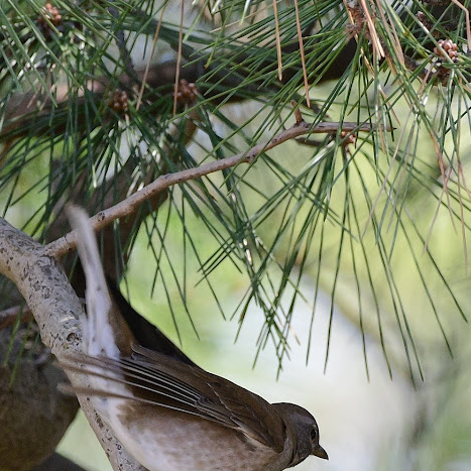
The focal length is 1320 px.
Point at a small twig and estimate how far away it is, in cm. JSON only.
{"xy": [200, 172], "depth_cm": 67.8}
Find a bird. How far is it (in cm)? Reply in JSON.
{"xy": [177, 403], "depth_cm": 73.9}
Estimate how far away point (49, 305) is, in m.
0.725
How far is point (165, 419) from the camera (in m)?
0.748
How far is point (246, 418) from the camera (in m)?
0.755
